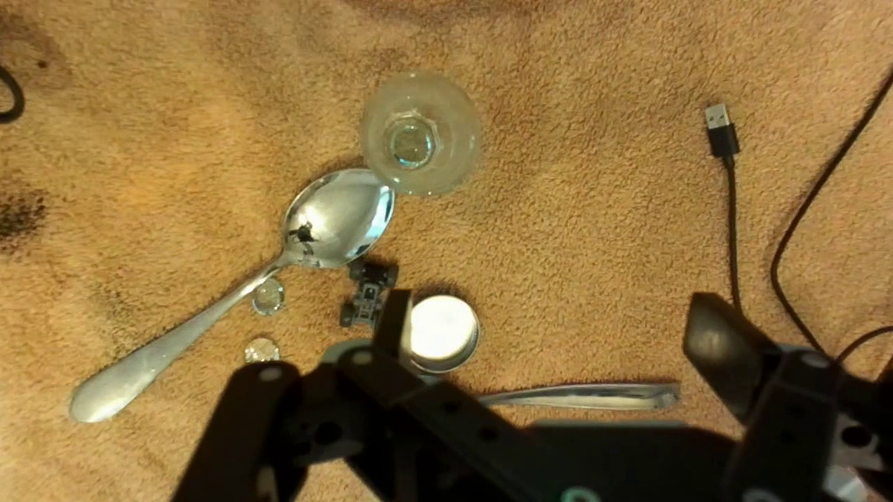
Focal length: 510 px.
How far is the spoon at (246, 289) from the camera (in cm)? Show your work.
Physical size ≈ 19.7 cm
Edges: (79, 421), (382, 183)
Size in pixels = √((382 - 79)² + (421 - 183)²) = 385 px
Depth = focal length · physical size / size in pixels = 510 · 19.7 / 385 = 26.1 cm
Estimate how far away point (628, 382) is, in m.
0.316
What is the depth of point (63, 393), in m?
0.259
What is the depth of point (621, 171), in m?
0.296
